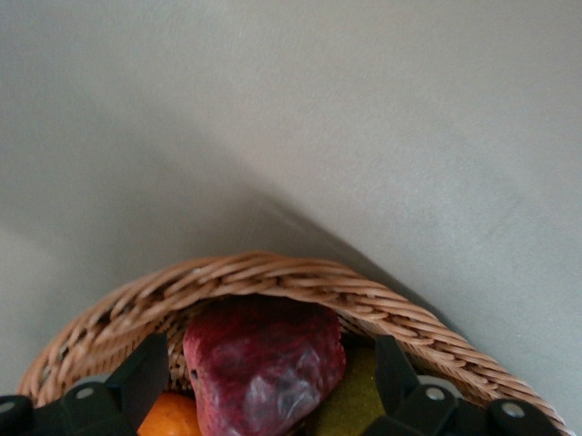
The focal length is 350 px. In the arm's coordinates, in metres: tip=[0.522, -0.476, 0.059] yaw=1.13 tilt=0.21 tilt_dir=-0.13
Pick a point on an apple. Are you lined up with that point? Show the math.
Apple: pixel (264, 372)
Going straight down, the gripper lands at: (271, 355)
Offset right in the picture ≈ -0.003 m
Offset up in the picture ≈ -0.003 m
Picture right, in the arm's axes = (cos(yaw), sin(yaw)) = (cos(1.13), sin(1.13)) = (0.427, 0.904)
Picture up, in the arm's axes = (-sin(yaw), cos(yaw)) = (-0.904, 0.427)
Move = offset right × picture right + offset up × picture up = -0.003 × (0.427, 0.904) + (-0.003) × (-0.904, 0.427) = (0.001, -0.004) m
Goal = tip + move = (0.522, -0.476) + (0.001, -0.004) = (0.523, -0.480) m
Distance to move = √(0.001² + (-0.004)²) = 0.004 m
Lined up (within 0.02 m)? 0.004 < 0.02, so yes
